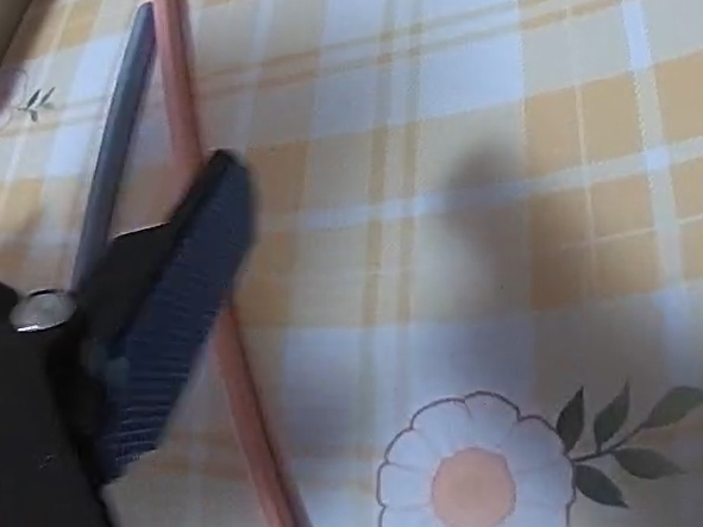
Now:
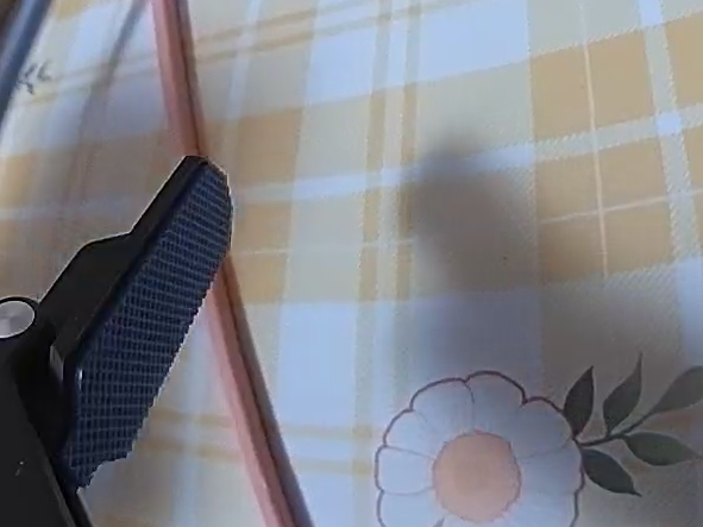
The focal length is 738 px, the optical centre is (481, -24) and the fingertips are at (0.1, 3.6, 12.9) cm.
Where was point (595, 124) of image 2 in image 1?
[586, 160]
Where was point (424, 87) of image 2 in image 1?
[424, 124]
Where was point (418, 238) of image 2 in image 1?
[418, 266]
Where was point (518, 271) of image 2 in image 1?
[513, 298]
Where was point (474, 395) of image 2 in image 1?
[471, 414]
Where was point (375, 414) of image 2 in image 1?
[376, 433]
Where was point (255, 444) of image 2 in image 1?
[260, 462]
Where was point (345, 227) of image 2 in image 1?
[348, 256]
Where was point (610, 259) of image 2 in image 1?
[601, 286]
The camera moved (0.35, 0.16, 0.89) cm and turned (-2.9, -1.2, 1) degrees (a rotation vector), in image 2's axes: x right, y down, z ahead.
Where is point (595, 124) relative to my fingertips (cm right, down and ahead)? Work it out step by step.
Match in image 1: (586, 160)
Lens distortion: small
Without the rotation = (586, 160) rotated by (2.9, 1.2, -1) degrees = (603, 119)
Parallax in x = 603 - 595 = 8 px, too small to triangulate
Depth by eye ≈ 13.9 cm
Right of the camera = (x - centre x) * depth / focal length = (595 - 481) * 13.9 / 738 = 2.1 cm
Down from the camera = (y - centre y) * depth / focal length = (124 - (-24)) * 13.9 / 738 = 2.8 cm
From the fingertips = (right, down, depth) - fingertips = (2.1, 2.8, 13.9) - (0.1, 3.6, 12.9) = (2.0, -0.8, 1.0) cm
If I closed now, would that point be between the fingertips? maybe
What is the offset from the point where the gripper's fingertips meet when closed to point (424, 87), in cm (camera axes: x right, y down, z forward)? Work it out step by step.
Match in image 1: (424, 124)
Lens distortion: small
Without the rotation = (424, 124) rotated by (2.9, 1.2, -1) degrees = (442, 86)
Parallax in x = 442 - 424 = 18 px
Pixels from centre = 442 - 481 = -39 px
Depth = (focal length * move right - pixels from centre * move ahead) / parallax = (738 * 0.35 - (-39) * 0.89) / 18 = (258.3 - (-34.71)) / 18 = 293.01 / 18 = 16.3 cm
Right of the camera = (x - centre x) * depth / focal length = (424 - 481) * 16.3 / 738 = -1.3 cm
Down from the camera = (y - centre y) * depth / focal length = (87 - (-24)) * 16.3 / 738 = 2.5 cm
From the fingertips = (right, down, depth) - fingertips = (-1.3, 2.5, 16.3) - (0.1, 3.6, 12.9) = (-1.4, -1.1, 3.4) cm
If I closed now, would that point be between the fingertips? no
